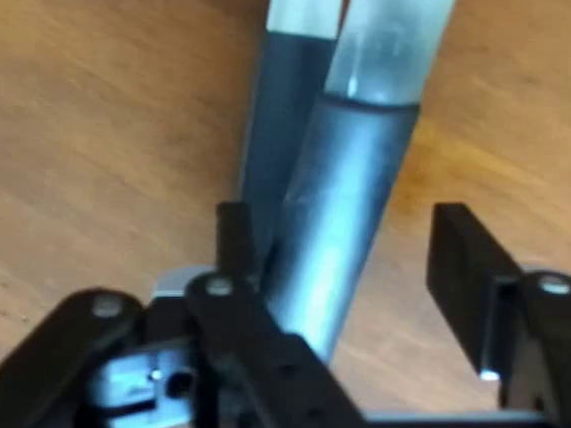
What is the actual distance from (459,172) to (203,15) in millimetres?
77

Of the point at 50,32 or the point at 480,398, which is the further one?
the point at 480,398

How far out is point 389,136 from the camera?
15.8cm

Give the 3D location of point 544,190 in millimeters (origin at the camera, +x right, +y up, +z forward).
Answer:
(66, 6, 197)

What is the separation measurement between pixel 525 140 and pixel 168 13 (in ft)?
0.314

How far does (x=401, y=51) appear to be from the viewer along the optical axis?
0.505 feet

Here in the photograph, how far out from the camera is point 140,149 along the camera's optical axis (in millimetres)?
193

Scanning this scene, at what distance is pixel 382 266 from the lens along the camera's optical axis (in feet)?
0.664

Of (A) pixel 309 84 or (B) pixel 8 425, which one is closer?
(B) pixel 8 425

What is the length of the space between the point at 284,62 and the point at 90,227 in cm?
7.0

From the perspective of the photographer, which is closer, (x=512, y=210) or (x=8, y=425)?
(x=8, y=425)

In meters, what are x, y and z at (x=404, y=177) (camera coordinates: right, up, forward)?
(0.030, 0.010, 0.196)

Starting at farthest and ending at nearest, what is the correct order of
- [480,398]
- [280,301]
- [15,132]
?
[480,398] → [15,132] → [280,301]

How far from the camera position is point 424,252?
0.661 ft

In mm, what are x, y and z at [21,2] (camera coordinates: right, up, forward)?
(-68, 54, 181)

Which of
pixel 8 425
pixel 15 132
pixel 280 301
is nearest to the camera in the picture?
pixel 8 425

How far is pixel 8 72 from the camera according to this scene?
186 mm

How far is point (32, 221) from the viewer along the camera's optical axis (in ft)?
0.648

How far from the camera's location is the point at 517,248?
0.201 meters

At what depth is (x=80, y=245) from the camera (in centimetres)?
19.9

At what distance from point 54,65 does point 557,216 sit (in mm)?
136

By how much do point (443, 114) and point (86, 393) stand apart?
0.400 ft
